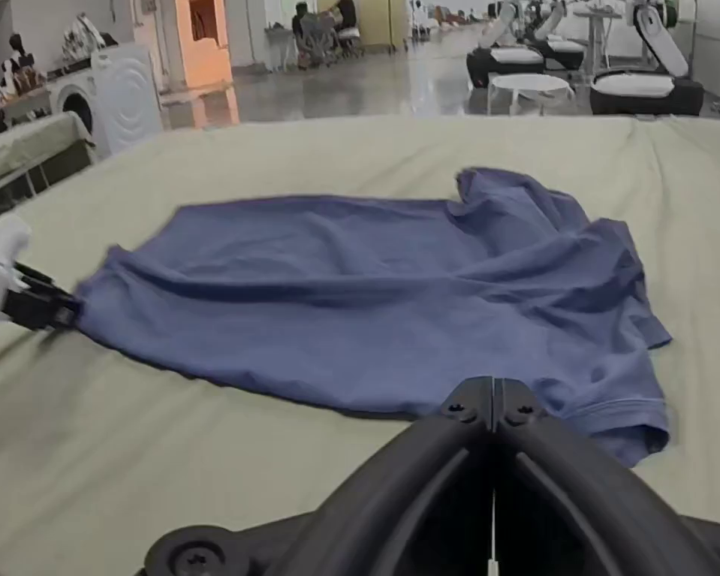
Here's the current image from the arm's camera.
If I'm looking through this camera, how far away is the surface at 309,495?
~26.0 centimetres
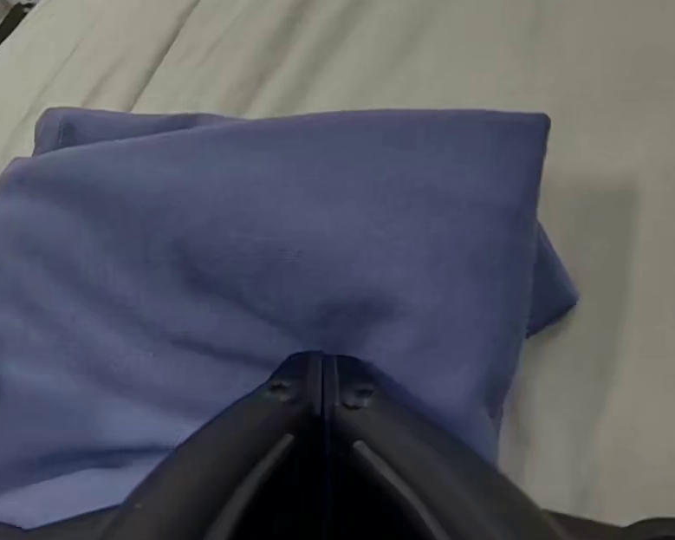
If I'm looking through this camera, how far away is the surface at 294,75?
~20.8 centimetres
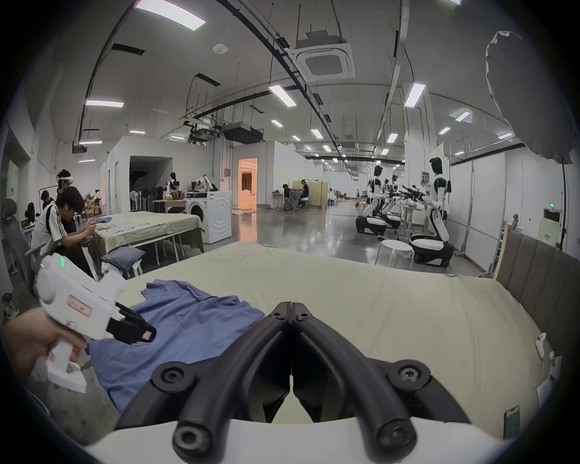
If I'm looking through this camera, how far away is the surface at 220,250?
~110.2 centimetres
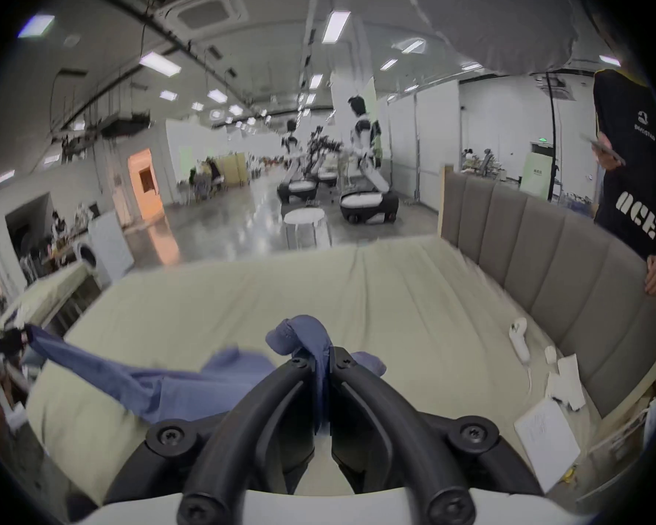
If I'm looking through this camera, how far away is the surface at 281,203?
~391.8 centimetres
